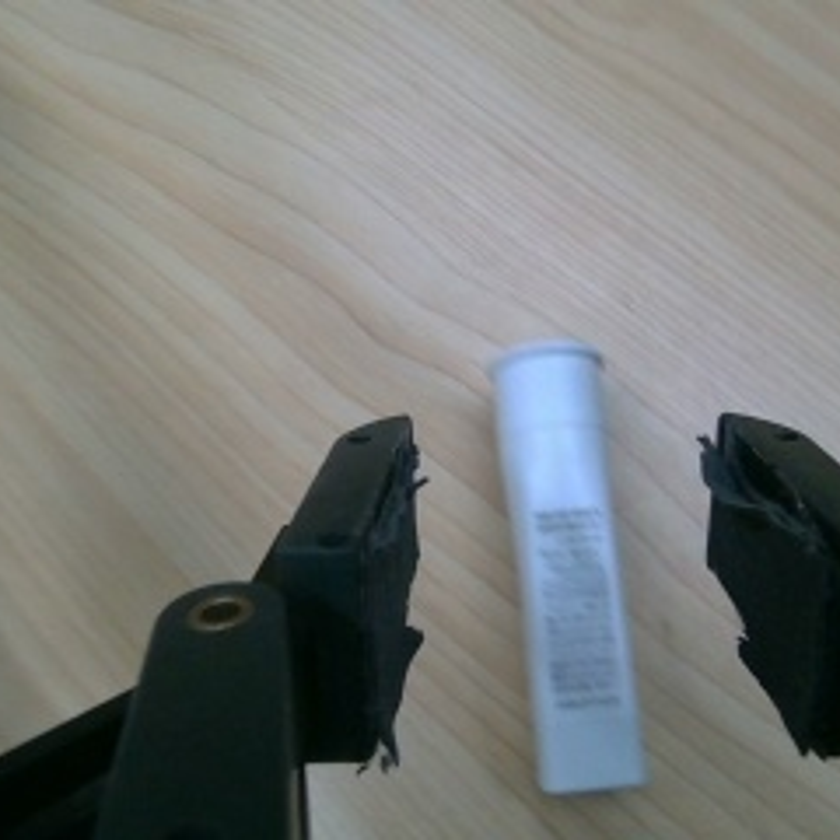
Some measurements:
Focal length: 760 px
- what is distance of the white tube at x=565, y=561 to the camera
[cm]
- 15.0 centimeters
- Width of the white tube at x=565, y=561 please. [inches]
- 0.8 inches
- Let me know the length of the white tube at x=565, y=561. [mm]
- 86 millimeters
